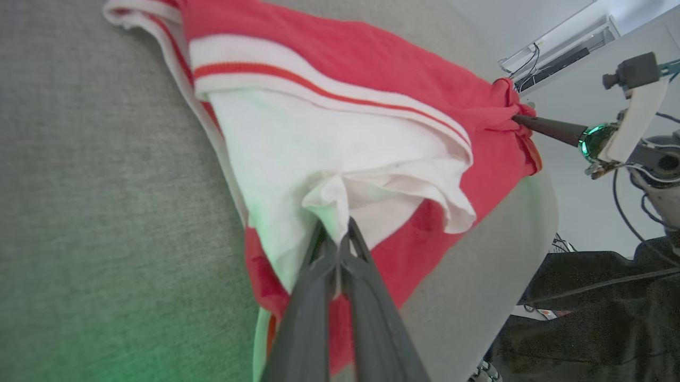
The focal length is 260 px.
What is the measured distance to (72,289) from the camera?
0.07 meters

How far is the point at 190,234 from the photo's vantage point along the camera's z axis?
9.3 centimetres

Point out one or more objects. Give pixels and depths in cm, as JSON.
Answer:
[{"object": "garment", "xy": [372, 69], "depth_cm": 16.7}]

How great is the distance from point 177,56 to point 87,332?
100 mm

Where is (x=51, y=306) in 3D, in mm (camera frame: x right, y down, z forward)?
(-80, 34, 68)

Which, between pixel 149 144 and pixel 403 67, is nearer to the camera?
pixel 149 144

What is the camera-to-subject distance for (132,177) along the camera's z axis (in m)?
0.09

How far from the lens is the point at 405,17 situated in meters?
0.26

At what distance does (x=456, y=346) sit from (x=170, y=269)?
0.570 ft

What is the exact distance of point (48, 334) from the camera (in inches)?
2.63

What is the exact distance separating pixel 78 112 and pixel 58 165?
19 mm

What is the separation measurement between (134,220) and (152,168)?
0.062 ft

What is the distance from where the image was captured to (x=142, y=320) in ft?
0.26

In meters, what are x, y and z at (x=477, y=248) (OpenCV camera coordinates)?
(0.117, 0.056, 0.221)

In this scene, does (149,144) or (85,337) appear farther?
(149,144)

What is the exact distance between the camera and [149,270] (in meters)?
0.08

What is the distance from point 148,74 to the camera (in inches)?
3.92
